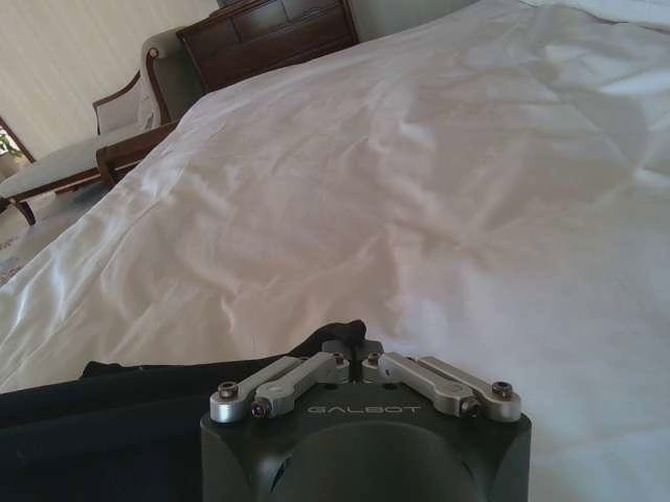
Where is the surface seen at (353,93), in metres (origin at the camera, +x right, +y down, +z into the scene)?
(0.049, -0.340, 0.861)

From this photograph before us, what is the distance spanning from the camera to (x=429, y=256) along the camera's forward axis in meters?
0.374

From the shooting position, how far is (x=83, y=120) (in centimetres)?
364.8

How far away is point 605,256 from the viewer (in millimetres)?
280

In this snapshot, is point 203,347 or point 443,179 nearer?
point 203,347

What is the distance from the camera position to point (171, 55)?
280.3 cm

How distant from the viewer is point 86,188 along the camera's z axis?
3.783m

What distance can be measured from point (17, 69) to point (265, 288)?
14.004 ft

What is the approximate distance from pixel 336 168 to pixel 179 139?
0.708 meters

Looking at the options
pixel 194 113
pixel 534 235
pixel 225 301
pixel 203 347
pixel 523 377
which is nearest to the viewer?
pixel 523 377

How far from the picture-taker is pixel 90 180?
10.838 feet

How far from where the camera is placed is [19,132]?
12.293 feet

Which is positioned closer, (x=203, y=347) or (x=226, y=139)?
(x=203, y=347)

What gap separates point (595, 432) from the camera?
8.19 inches

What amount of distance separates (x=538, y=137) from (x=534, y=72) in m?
0.218

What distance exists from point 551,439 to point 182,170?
76.4 centimetres

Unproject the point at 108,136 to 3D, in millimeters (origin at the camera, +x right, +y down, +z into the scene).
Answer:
(-1805, -964, 3309)

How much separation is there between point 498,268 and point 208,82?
10.035 ft

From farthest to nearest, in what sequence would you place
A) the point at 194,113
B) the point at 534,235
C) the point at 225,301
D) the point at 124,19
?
the point at 124,19 → the point at 194,113 → the point at 225,301 → the point at 534,235

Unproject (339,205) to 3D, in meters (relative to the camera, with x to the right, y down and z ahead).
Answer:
(0.012, -0.061, 0.511)

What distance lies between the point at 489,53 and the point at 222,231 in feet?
1.905

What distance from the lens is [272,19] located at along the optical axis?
2.663 m

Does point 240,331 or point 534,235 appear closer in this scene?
point 534,235
